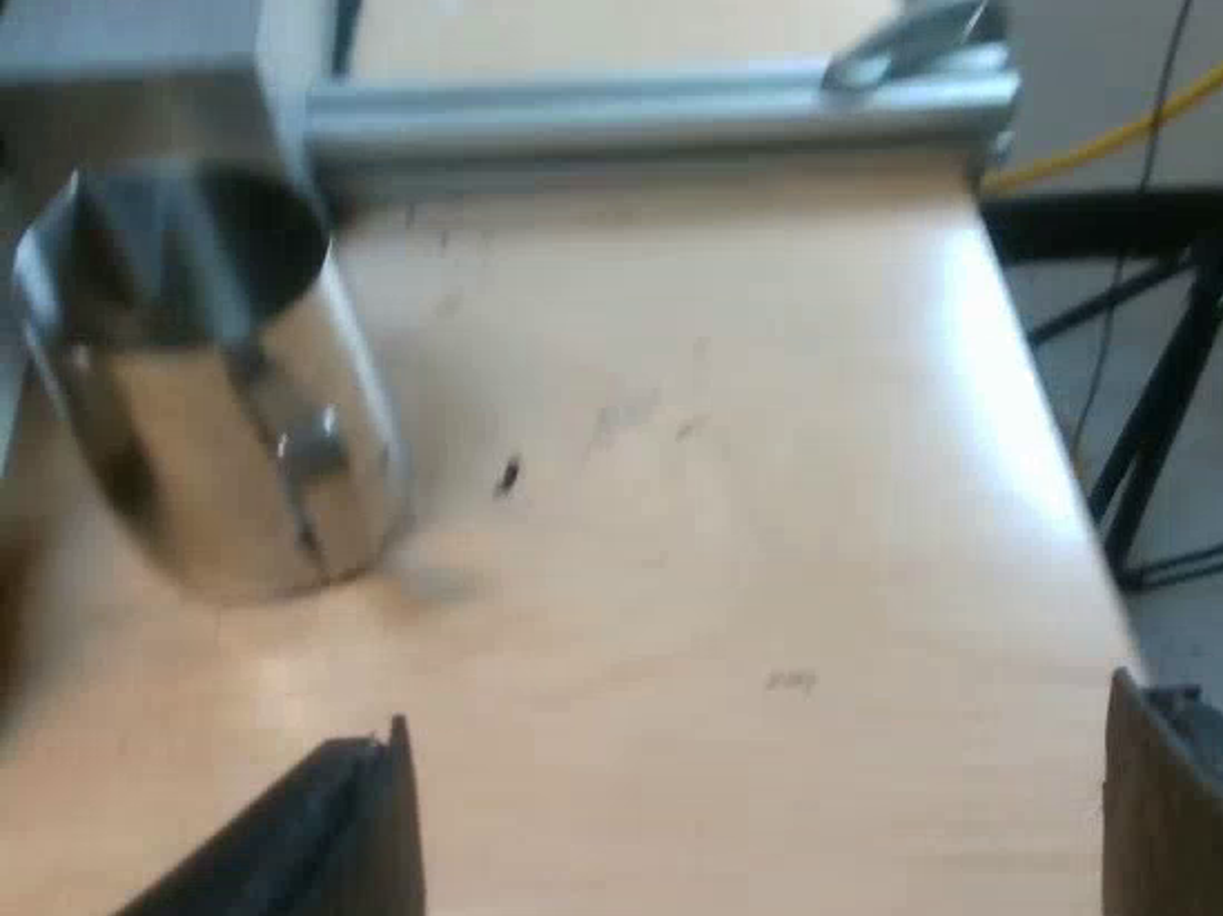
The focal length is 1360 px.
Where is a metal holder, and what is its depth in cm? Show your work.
Position in the image: (212, 404)
Opposite edges: (134, 167), (286, 595)
Apparent size = √((286 − 134)² + (595 − 167)²) = 454 px
Physical size ≈ 11.2 cm
Depth = focal length × physical size ÷ apparent size = 1360 × 11.2 ÷ 454 = 33.6 cm
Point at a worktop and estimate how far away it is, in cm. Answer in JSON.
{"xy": [736, 493], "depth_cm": 39.4}
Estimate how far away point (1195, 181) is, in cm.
162.9
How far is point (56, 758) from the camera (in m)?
0.334
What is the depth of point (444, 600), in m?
0.367
